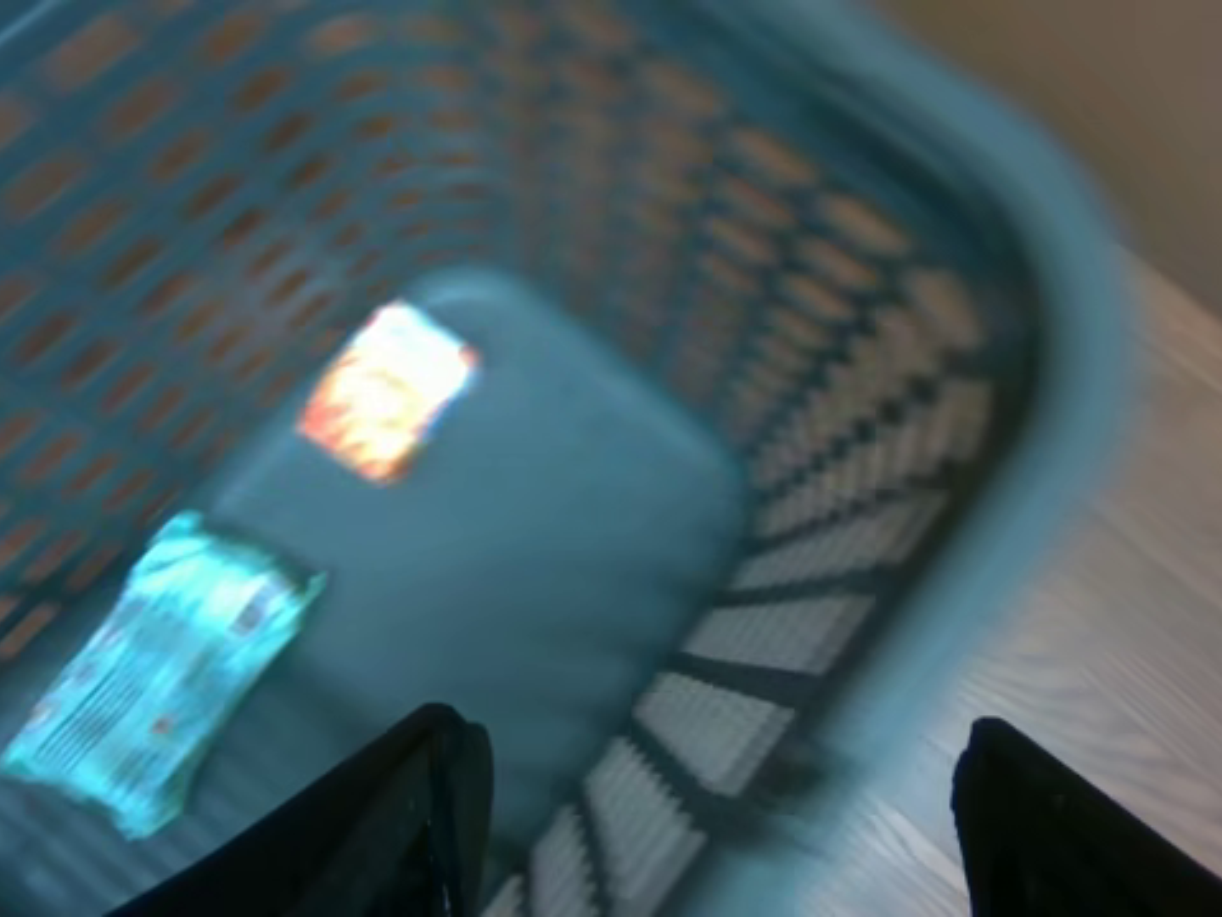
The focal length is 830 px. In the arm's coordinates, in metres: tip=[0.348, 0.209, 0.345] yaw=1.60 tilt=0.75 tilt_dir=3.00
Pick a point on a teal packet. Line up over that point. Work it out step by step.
Teal packet: pixel (143, 696)
Spot straight below the gripper: (613, 709)
Error right in the image ≈ -0.202 m
Error up in the image ≈ 0.004 m
Image right, in the arm's axes = (cos(yaw), sin(yaw)) = (cos(1.60), sin(1.60)) = (-0.029, 1.000)
Image up, in the arm's axes = (-sin(yaw), cos(yaw)) = (-1.000, -0.029)
Move = error right · image right + error up · image up = -0.202 · (-0.029, 1.000) + 0.004 · (-1.000, -0.029) = (0.002, -0.202) m
New position = tip + move = (0.348, 0.209) + (0.002, -0.202) = (0.350, 0.007) m
Distance to move = √(0.002² + (-0.202)²) = 0.202 m
Lined up before the move (within 0.02 m)? 0.202 ≥ 0.02, so no
